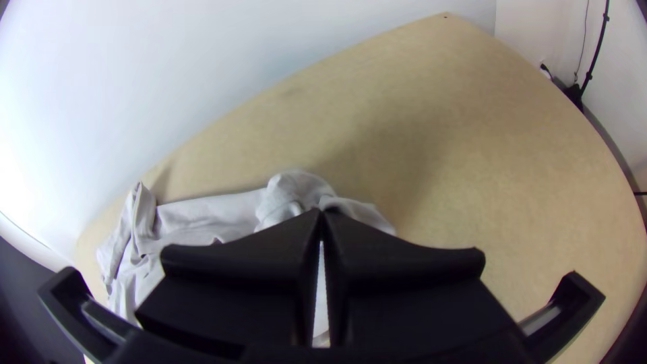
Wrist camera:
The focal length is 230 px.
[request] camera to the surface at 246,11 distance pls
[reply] 27.1 cm
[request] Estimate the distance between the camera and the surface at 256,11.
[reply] 27.8 cm
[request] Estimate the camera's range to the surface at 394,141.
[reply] 21.8 cm
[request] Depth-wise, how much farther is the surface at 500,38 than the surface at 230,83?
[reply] 9.7 cm
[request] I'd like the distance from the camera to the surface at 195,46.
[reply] 27.7 cm
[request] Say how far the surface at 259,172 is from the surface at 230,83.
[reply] 18.0 cm
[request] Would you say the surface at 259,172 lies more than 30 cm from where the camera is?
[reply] nope
